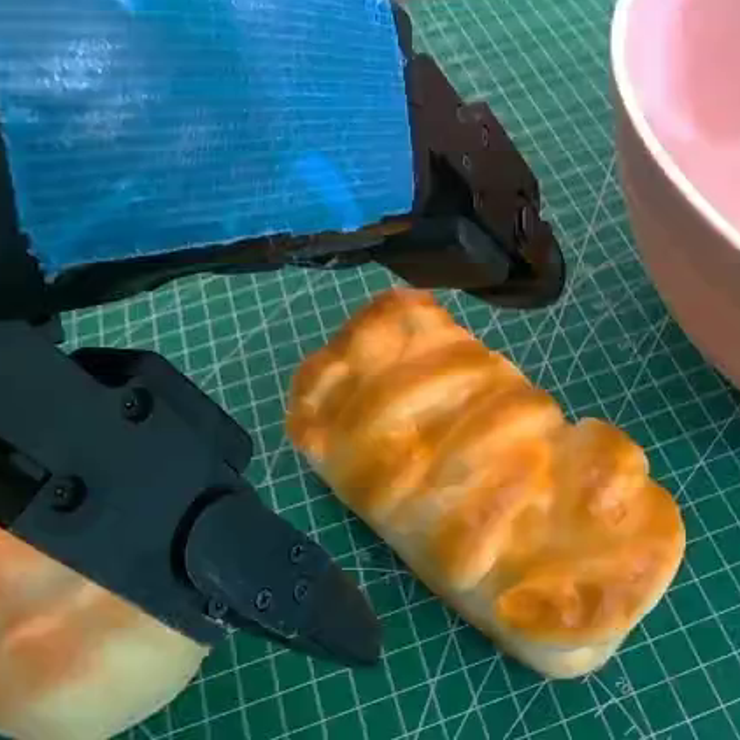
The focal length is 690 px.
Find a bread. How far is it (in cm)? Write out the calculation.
Position in the image: (530, 516)
Edge pixels: (330, 342), (645, 612)
Size in the image = √((645 − 330)² + (612 − 342)²) = 415 px
True size ≈ 10.5 cm
Depth = focal length × true size / size in the image = 690 × 10.5 / 415 = 17.5 cm
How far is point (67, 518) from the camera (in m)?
0.074
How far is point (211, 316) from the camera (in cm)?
25.0
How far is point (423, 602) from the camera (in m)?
0.189
